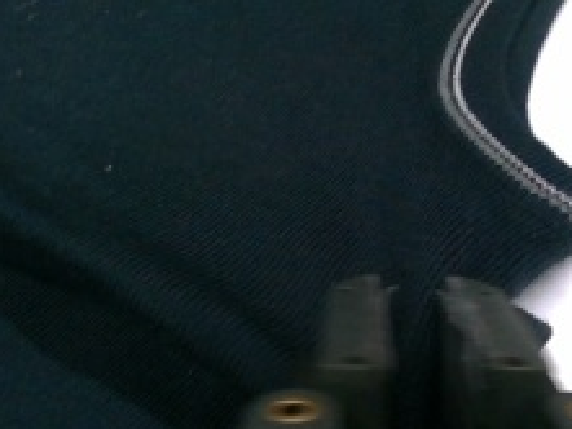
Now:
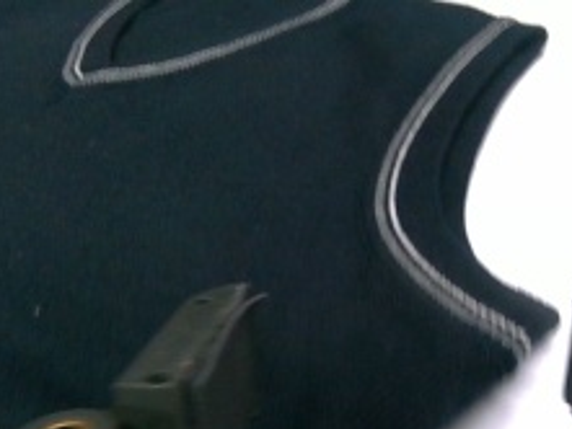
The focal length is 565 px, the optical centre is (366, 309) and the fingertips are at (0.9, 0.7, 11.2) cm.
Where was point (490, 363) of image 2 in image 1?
[558, 235]
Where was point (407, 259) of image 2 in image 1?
[474, 134]
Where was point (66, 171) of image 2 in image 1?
[119, 39]
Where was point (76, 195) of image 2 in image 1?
[132, 62]
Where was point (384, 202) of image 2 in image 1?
[448, 83]
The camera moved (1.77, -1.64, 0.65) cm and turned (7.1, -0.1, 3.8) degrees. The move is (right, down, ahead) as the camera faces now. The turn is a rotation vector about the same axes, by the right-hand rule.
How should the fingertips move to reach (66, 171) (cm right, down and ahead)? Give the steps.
Match in image 1: (119, 39)
Lens distortion: small
With the camera's turn undone = (119, 39) rotated by (-7.1, 0.1, -3.8) degrees = (118, 136)
Shift in x = 118 - 66 = 52 px
Pixels from centre = 118 - 366 = -248 px
Depth = (focal length * move right - pixels from centre * move ahead) / shift = (565 * 1.77 - (-248) * 0.65) / 52 = (1000.05 - (-161.2)) / 52 = 1161.25 / 52 = 22.3 cm
Right of the camera: about -12.0 cm
Down from the camera: about -5.5 cm
Offset = (right, down, depth) - fingertips = (-12.0, -5.5, 22.3) - (0.9, 0.7, 11.2) = (-12.9, -6.2, 11.1) cm
Is that point where the fingertips would close? no
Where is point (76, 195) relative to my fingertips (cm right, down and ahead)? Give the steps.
Match in image 1: (132, 62)
Lens distortion: small
With the camera's turn undone = (132, 62) rotated by (-7.1, 0.1, -3.8) degrees = (130, 157)
Shift in x = 130 - 76 = 54 px
Pixels from centre = 130 - 366 = -236 px
Depth = (focal length * move right - pixels from centre * move ahead) / shift = (565 * 1.77 - (-236) * 0.65) / 54 = (1000.05 - (-153.4)) / 54 = 1153.45 / 54 = 21.4 cm
Right of the camera = (x - centre x) * depth / focal length = (76 - 366) * 21.4 / 565 = -11.0 cm
Down from the camera = (y - centre y) * depth / focal length = (195 - 309) * 21.4 / 565 = -4.3 cm
Offset = (right, down, depth) - fingertips = (-11.0, -4.3, 21.4) - (0.9, 0.7, 11.2) = (-11.9, -5.0, 10.2) cm
Is that point where the fingertips would close? no
